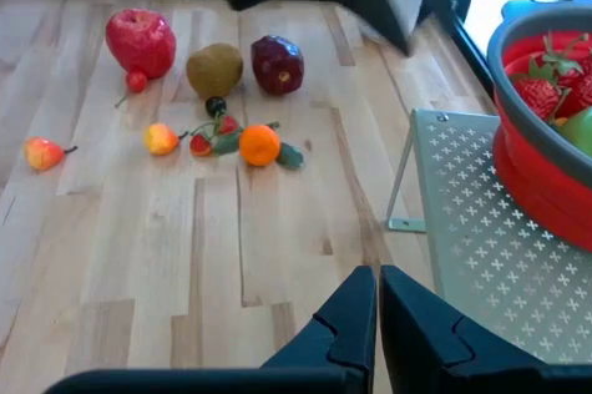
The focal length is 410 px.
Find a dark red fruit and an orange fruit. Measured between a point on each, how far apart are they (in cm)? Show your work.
Dark red fruit: pixel (278, 62), depth: about 48.6 cm
Orange fruit: pixel (258, 141), depth: about 42.5 cm
Difference in the image plane: about 10.7 cm
Depth difference = 48.6 - 42.5 = 6.1 cm
Straight-line distance = sqrt(difference in the image plane^2 + depth difference^2) = sqrt(10.7^2 + 6.1^2) = 12.3 cm
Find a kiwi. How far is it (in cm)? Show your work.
Location: (214, 65)
Edge pixels: (190, 84), (240, 59)
Size in the image = sqrt((240 - 190)^2 + (84 - 59)^2) = 56 px
Real size: about 6.8 cm
Distance from the camera = focal length * real size / size in the image = 410 * 6.8 / 56 = 49.8 cm
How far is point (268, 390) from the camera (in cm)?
3.5
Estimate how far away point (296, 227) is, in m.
0.404
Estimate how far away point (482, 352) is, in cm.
6.1
